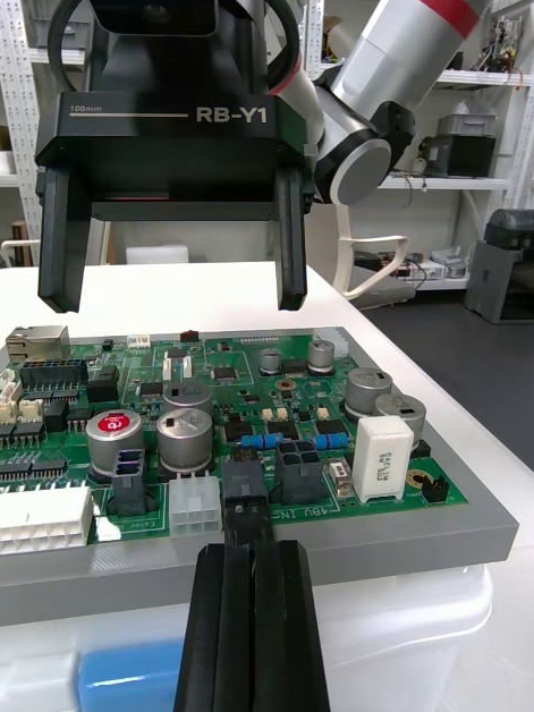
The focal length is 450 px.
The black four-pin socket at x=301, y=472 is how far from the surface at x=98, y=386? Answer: 10.1 centimetres
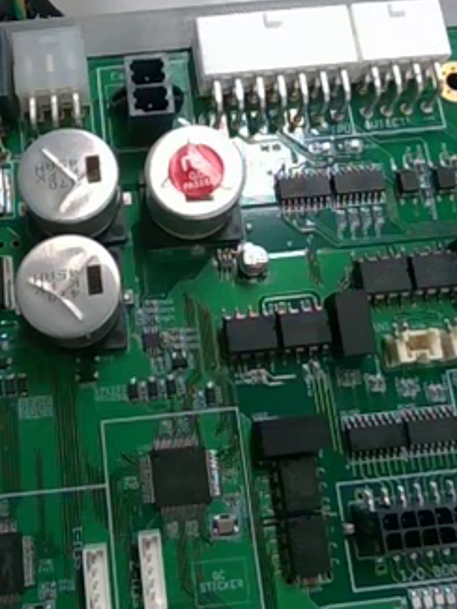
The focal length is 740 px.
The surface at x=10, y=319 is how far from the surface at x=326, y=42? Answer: 8.1 centimetres
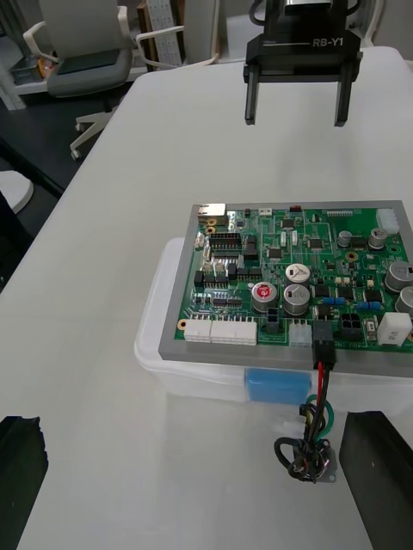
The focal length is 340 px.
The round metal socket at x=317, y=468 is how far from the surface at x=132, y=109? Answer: 91.1 centimetres
